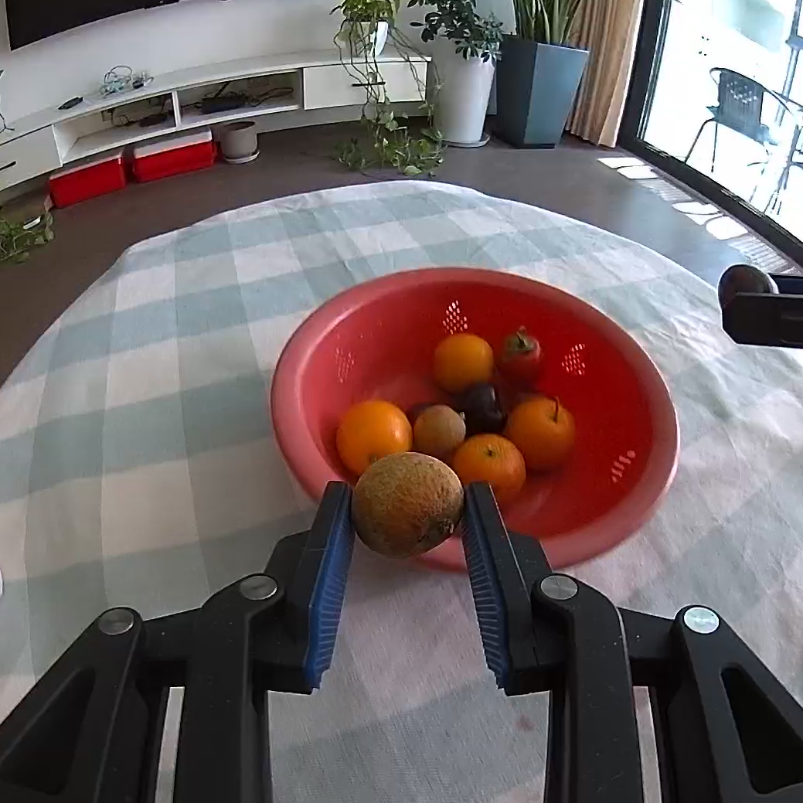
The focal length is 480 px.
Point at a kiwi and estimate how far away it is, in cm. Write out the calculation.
Position in the image: (439, 431)
Edges: (413, 421), (463, 441)
Apparent span = √((463 − 413)² + (441 − 421)²) = 54 px
Physical span ≈ 2.7 cm
Depth = focal length × physical span ÷ apparent span = 480 × 2.7 ÷ 54 = 24.0 cm
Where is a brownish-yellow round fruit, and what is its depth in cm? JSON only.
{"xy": [408, 505], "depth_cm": 10.8}
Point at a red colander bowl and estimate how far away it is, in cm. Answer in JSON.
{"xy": [623, 375], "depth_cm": 24.5}
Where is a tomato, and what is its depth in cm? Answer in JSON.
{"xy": [522, 354], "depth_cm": 26.8}
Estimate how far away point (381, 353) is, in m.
0.28
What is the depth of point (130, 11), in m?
1.27
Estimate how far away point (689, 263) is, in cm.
143.1
